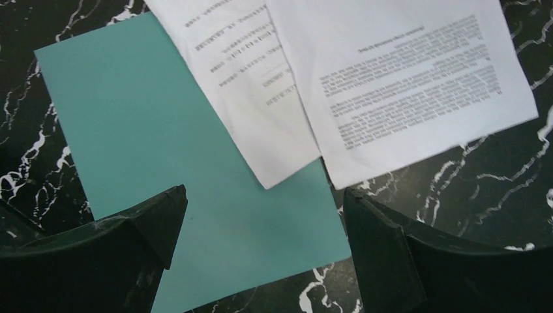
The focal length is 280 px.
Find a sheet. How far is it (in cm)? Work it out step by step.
Pixel: (411, 81)
Edge pixels: (300, 96), (504, 22)
Apparent size = √((504 - 300)² + (96 - 22)²) = 217 px
Real size ≈ 20.9 cm
Distance from the camera = focal length · real size / apparent size = 280 · 20.9 / 217 = 27.0 cm
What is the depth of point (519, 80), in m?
0.270
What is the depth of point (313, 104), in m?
0.284
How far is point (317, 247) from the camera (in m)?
0.289
